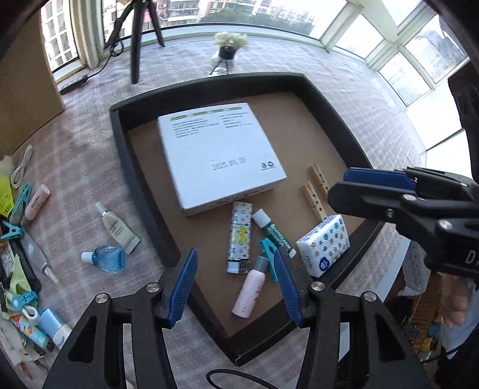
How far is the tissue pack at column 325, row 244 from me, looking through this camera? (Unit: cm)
About 19.5 centimetres.
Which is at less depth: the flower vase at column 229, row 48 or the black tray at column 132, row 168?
The black tray.
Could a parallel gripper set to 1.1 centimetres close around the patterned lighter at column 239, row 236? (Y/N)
N.
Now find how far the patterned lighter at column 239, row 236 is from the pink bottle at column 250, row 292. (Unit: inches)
About 2.3 inches.
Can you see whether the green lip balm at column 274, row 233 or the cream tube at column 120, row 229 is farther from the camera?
The green lip balm.
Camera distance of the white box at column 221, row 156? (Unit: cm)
About 17.4 centimetres.
